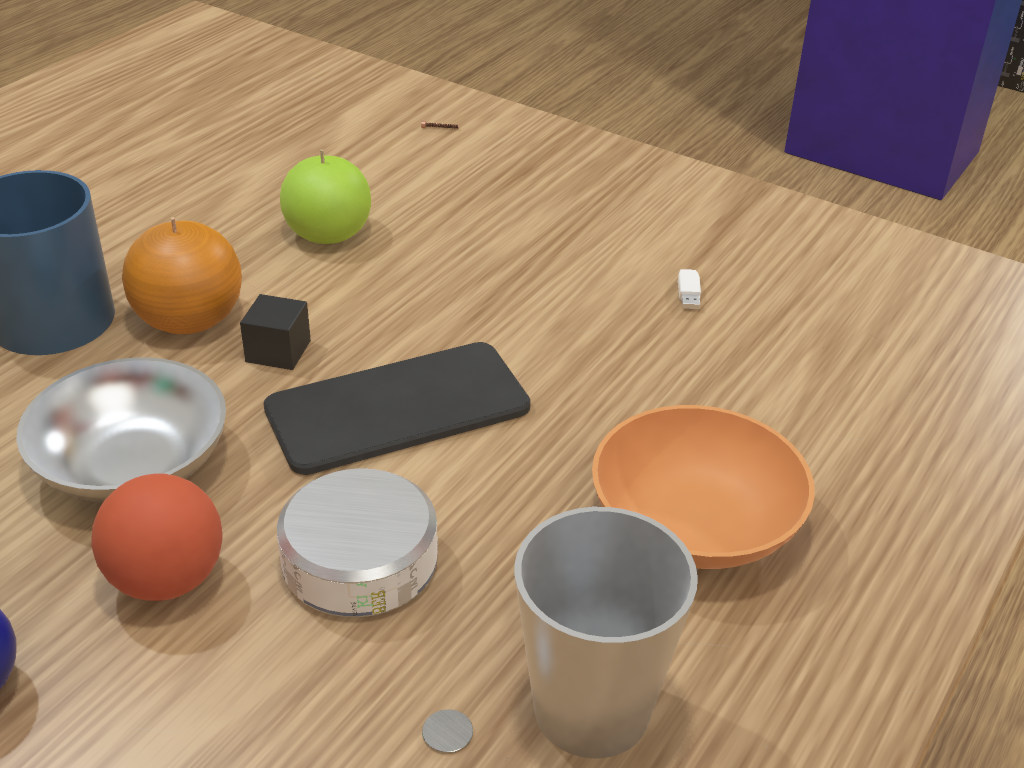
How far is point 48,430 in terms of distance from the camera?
75.5cm

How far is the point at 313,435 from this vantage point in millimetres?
772

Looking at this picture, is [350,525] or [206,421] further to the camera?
[206,421]

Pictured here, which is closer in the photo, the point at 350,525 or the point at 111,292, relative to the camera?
the point at 350,525

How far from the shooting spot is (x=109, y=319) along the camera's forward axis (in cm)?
86.5

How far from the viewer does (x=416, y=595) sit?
680 millimetres

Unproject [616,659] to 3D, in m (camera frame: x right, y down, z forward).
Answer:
(0.045, 0.118, 0.546)

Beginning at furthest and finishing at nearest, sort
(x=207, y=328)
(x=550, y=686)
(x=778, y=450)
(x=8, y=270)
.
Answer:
(x=207, y=328), (x=8, y=270), (x=778, y=450), (x=550, y=686)

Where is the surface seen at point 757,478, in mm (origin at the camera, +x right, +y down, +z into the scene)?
(143, 55, 745)

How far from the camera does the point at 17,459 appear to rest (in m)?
0.762

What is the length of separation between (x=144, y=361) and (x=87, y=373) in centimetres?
3.4

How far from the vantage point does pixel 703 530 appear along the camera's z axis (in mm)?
723

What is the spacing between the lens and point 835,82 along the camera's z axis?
251.3cm

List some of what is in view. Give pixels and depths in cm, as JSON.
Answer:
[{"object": "can", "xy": [357, 542], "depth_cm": 66.7}, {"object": "cup", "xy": [602, 597], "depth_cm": 62.5}]

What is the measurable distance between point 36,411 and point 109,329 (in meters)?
0.126

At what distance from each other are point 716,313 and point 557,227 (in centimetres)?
15.4

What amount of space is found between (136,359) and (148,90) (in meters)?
0.444

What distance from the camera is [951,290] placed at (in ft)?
3.028
